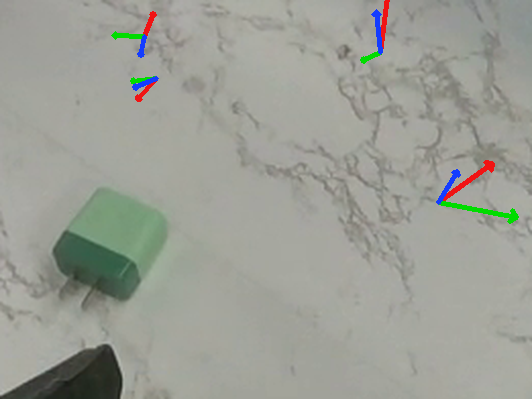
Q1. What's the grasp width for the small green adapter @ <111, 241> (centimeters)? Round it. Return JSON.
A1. {"answer_cm": 4}

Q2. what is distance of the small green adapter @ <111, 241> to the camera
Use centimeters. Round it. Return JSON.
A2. {"answer_cm": 39}

